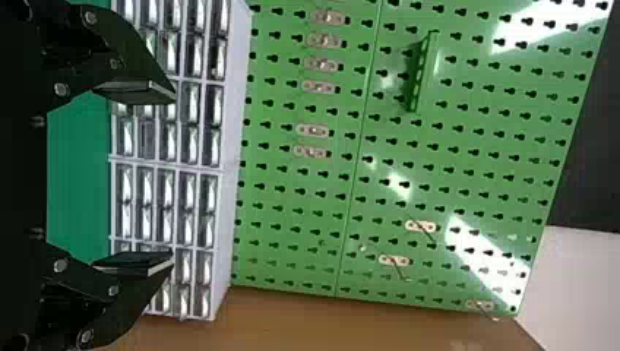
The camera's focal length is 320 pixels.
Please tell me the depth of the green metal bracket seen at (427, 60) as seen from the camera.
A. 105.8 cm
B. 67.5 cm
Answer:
B
